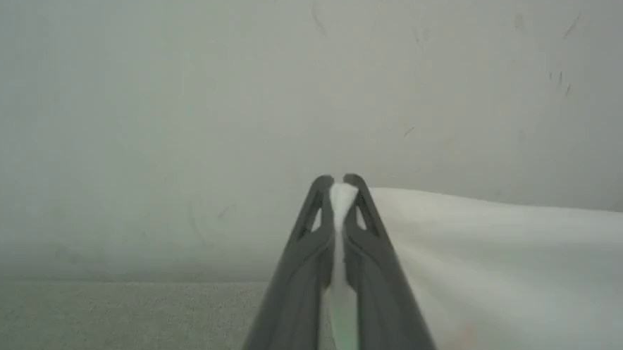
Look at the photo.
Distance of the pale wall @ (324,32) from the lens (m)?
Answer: 0.294
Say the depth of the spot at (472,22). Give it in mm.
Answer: 285
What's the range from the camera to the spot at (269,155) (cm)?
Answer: 36.9
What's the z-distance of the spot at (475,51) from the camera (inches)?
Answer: 11.8
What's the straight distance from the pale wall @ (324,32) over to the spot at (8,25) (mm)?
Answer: 267
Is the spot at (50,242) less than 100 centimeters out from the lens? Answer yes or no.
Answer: yes
